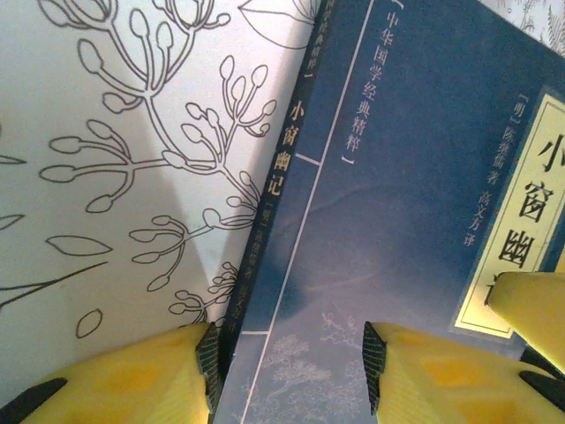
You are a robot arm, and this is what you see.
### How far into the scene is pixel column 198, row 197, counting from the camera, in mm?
83 mm from the camera.

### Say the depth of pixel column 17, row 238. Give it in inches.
It's roughly 2.3 in from the lens.

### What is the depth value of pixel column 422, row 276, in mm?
I'd estimate 118 mm.

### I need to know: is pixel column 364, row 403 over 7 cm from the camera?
Yes.

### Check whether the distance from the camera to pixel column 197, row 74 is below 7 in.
Yes.

